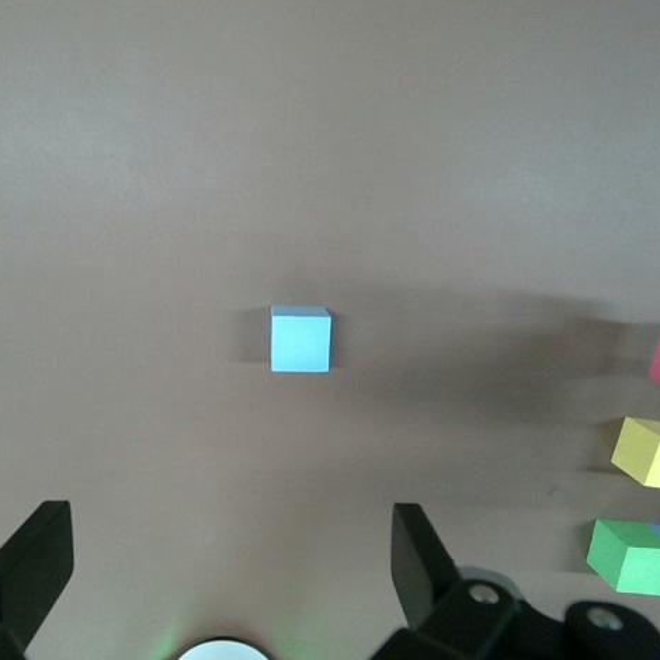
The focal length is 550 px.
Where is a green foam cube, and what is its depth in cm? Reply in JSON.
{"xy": [628, 553], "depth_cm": 62.5}
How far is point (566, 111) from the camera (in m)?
0.58
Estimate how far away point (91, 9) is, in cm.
54.7
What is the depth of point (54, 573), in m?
0.14
